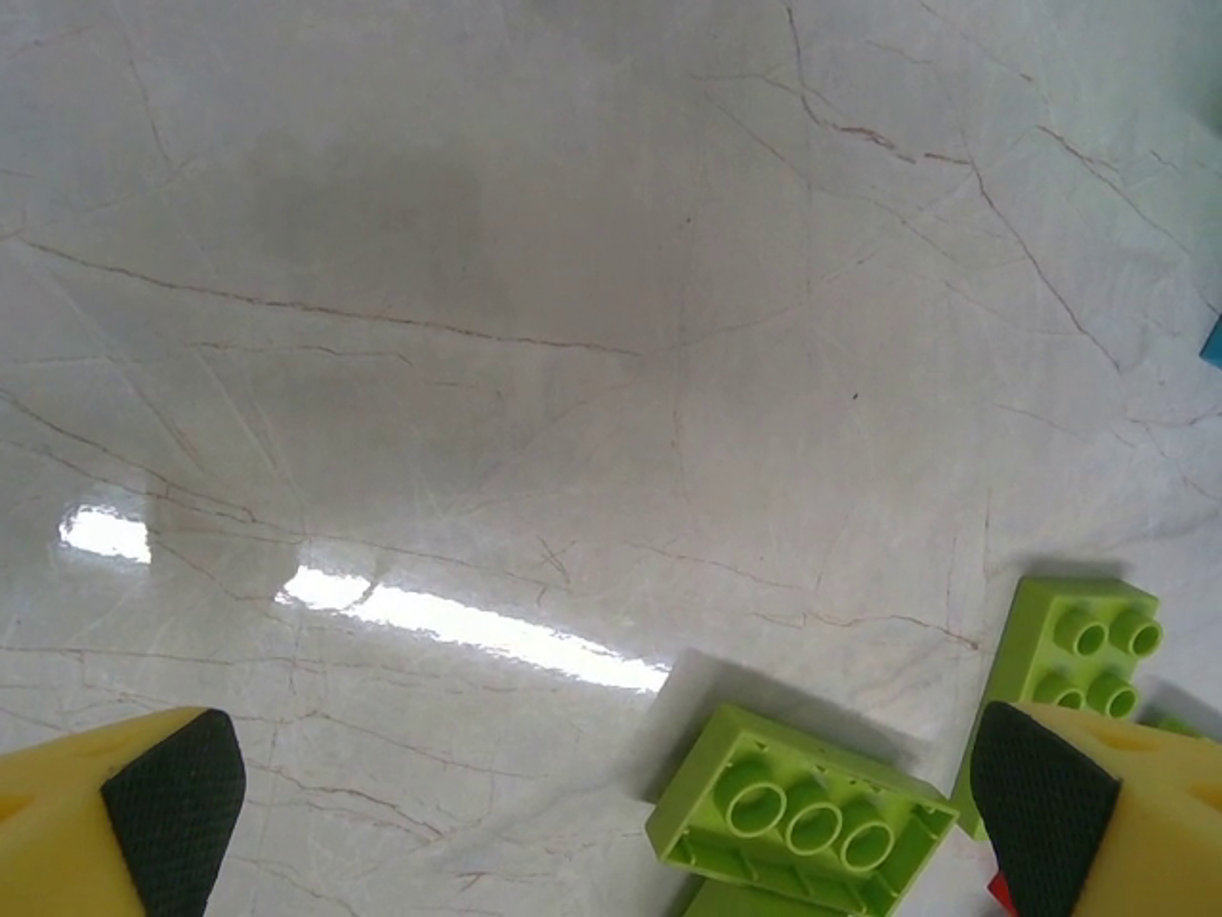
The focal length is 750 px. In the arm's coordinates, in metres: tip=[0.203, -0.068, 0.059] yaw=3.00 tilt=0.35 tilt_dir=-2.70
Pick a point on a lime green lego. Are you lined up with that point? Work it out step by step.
Lime green lego: pixel (774, 810)
Where the gripper would land: (528, 593)
Gap right in the image ≈ 0.046 m
Gap up in the image ≈ -0.049 m
Image right, in the arm's axes = (cos(yaw), sin(yaw)) = (cos(3.00), sin(3.00)) = (-0.990, 0.141)
Image up, in the arm's axes = (-sin(yaw), cos(yaw)) = (-0.141, -0.990)
Move = gap right × image right + gap up × image up = 0.046 × (-0.990, 0.141) + (-0.049) × (-0.141, -0.990) = (-0.039, 0.055) m
Goal = tip + move = (0.203, -0.068) + (-0.039, 0.055) = (0.164, -0.013) m
Distance to move = √((-0.039)² + 0.055²) = 0.067 m
Lined up (within 0.02 m)? 0.067 ≥ 0.02, so no
